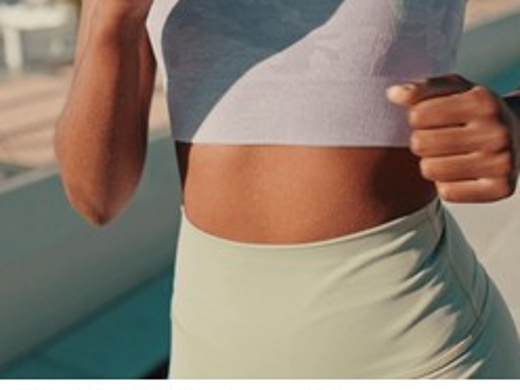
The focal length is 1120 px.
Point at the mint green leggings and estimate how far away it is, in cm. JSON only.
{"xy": [342, 307], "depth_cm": 110.0}
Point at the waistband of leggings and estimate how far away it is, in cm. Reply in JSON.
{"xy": [363, 237], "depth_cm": 109.2}
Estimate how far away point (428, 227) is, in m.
1.120
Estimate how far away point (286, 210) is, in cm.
111.4
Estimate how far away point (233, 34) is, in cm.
109.6
